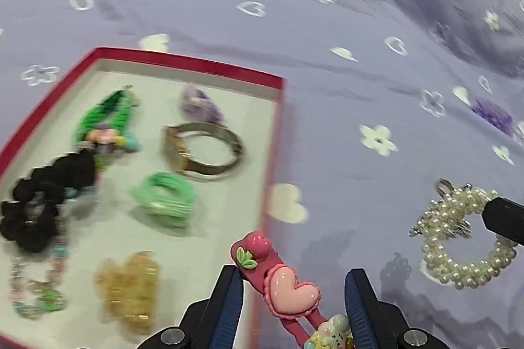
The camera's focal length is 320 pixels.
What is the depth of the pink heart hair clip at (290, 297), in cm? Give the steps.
Real span ≈ 1.8 cm
Endpoints: (272, 313), (309, 282)
Span in the image = sqrt((309 - 272)^2 + (313 - 282)^2) = 48 px
Distance = focal length * real span / span in the image = 320 * 1.8 / 48 = 12.0 cm
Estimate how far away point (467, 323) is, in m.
0.217
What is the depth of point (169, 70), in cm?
30.1
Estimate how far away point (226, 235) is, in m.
0.217
